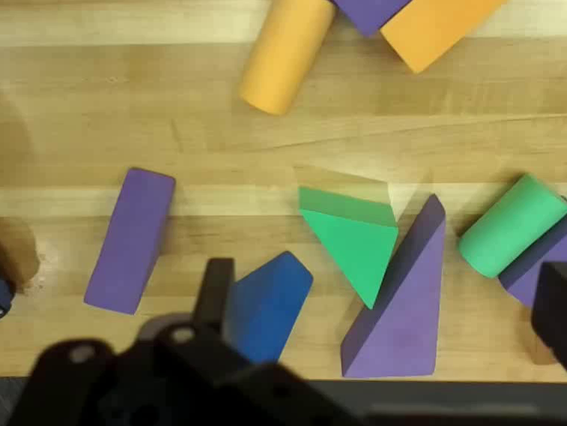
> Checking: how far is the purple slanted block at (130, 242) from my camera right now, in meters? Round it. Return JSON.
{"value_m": 0.40}
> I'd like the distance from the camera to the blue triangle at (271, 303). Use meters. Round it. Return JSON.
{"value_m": 0.41}
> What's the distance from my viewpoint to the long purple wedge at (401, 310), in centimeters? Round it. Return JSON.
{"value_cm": 42}
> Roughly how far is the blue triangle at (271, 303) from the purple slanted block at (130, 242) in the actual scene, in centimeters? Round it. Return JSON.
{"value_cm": 11}
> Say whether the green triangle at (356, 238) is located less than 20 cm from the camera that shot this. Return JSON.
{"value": false}
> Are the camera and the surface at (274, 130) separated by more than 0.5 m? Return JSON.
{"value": false}
